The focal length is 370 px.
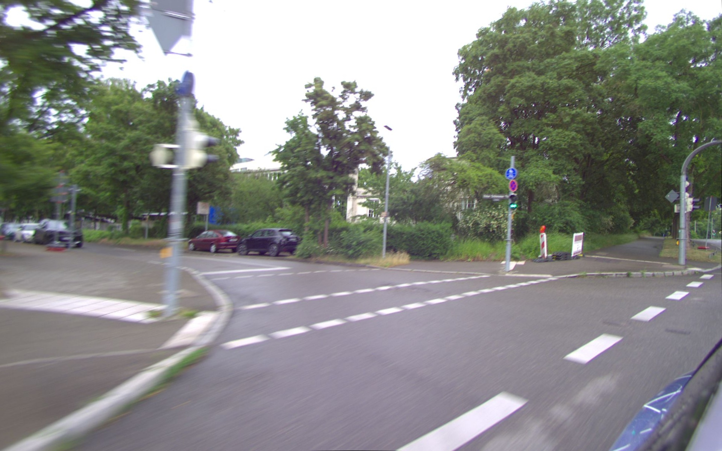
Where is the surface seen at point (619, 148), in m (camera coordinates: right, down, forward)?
(15.83, -4.20, 22.46)

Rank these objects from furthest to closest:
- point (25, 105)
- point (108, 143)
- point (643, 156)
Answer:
point (108, 143)
point (643, 156)
point (25, 105)

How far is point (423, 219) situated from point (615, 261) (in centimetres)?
926

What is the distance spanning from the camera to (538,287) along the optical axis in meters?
9.58

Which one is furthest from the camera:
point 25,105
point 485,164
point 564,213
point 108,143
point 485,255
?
point 108,143

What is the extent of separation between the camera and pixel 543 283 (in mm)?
10525

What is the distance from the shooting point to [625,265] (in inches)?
554

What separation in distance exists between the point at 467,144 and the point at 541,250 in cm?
978

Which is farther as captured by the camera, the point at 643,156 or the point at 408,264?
the point at 643,156

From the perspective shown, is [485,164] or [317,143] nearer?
[317,143]

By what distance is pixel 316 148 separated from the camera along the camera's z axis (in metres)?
17.4

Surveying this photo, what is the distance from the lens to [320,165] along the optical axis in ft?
65.5

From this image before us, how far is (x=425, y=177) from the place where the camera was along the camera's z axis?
19.1 metres

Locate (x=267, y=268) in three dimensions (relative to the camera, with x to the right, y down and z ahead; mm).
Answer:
(-3044, 1575, 12809)

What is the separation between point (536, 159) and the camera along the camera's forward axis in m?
21.1

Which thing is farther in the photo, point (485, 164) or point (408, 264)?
point (485, 164)

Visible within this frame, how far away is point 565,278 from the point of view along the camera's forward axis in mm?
11530

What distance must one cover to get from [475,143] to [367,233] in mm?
9796

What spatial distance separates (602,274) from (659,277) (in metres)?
1.53

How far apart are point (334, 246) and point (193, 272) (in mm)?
8913

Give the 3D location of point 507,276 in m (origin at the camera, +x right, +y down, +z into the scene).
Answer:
(4.94, 1.72, 12.16)

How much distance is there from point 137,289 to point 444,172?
17.6 metres

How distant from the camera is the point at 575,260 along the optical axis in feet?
50.8
